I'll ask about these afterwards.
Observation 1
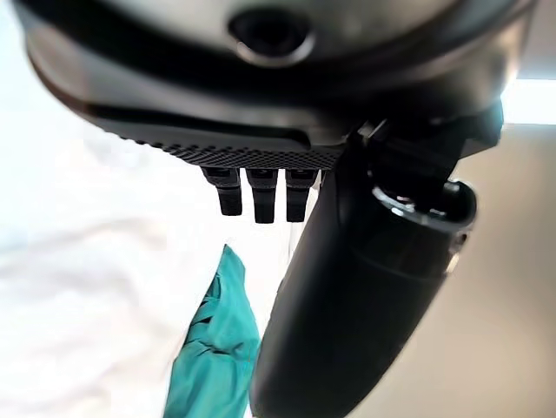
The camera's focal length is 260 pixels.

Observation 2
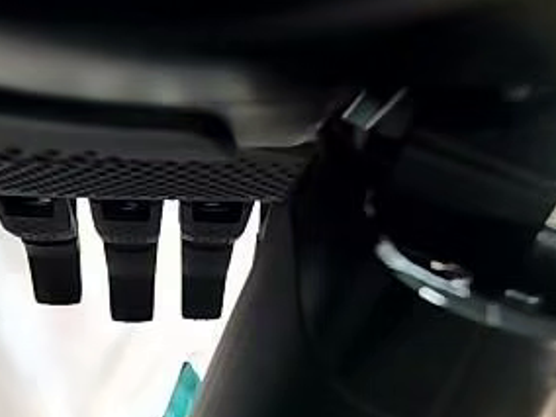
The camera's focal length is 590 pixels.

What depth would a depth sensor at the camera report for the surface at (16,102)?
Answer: 65 mm
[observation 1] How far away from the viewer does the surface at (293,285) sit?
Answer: 75 mm
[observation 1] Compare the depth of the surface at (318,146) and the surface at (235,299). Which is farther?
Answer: The surface at (235,299)
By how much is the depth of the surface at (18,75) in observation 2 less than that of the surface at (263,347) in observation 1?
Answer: 30 mm
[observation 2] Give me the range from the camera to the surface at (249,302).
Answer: 71 mm
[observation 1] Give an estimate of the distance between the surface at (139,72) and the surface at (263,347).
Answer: 87 mm
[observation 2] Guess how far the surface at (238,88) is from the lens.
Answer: 66 mm
